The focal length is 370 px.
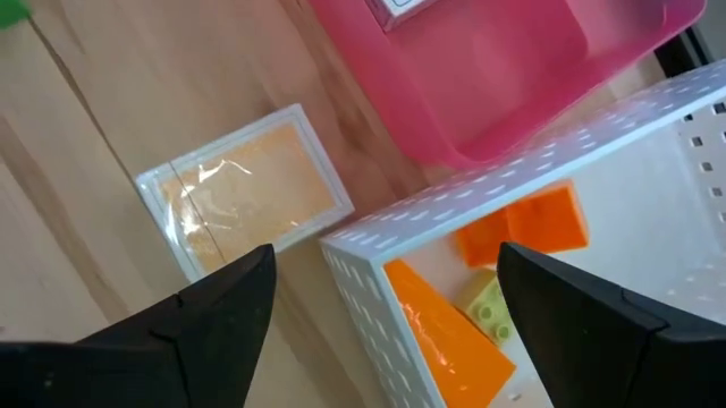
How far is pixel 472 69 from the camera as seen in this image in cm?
24.2

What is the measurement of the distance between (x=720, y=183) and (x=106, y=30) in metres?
0.413

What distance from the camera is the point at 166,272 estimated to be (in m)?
0.194

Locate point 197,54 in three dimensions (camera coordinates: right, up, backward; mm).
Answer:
(-91, 83, -204)

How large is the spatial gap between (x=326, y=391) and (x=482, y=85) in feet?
0.698

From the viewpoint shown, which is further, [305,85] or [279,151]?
[305,85]

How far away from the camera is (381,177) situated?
0.732ft

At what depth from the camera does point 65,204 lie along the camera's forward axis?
0.609 ft

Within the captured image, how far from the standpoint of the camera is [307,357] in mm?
207

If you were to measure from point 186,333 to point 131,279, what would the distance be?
0.521ft

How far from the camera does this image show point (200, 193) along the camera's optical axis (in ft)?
0.596

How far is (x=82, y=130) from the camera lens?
0.189 metres

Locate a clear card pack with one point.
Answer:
(244, 193)

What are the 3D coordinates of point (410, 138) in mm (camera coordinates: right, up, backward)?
(26, 36, -202)

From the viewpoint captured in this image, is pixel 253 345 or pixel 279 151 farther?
pixel 279 151

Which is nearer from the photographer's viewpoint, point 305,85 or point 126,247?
point 126,247

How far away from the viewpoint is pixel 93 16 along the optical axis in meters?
0.194

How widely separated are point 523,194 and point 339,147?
12.9 cm

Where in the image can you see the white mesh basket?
[374,255]
